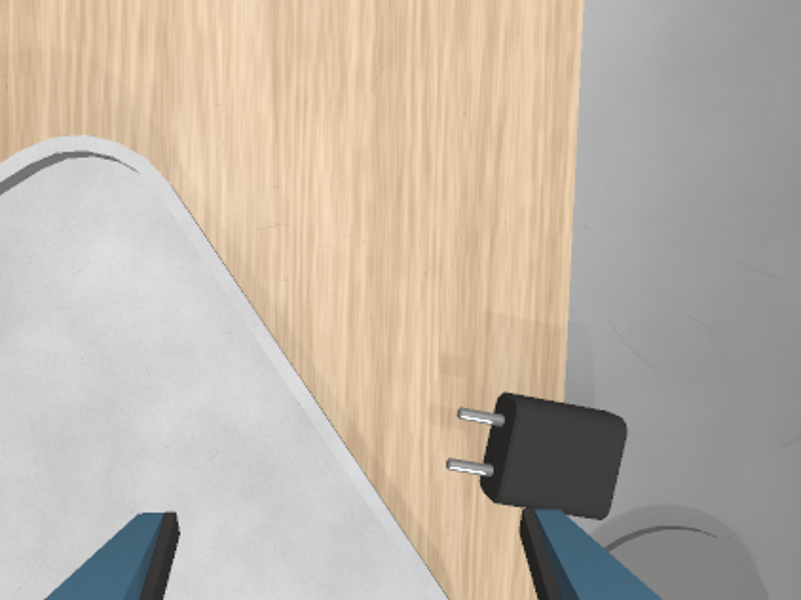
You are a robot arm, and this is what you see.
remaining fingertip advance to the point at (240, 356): 10.4 centimeters
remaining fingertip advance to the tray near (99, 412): 9.0 centimeters
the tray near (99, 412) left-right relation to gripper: left
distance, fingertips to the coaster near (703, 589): 21.2 centimeters
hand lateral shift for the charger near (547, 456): right by 7.2 centimeters
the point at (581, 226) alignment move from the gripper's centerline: right by 9.1 centimeters, up by 0.2 centimeters
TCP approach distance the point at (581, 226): 14.7 centimeters
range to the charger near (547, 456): 24.8 centimeters
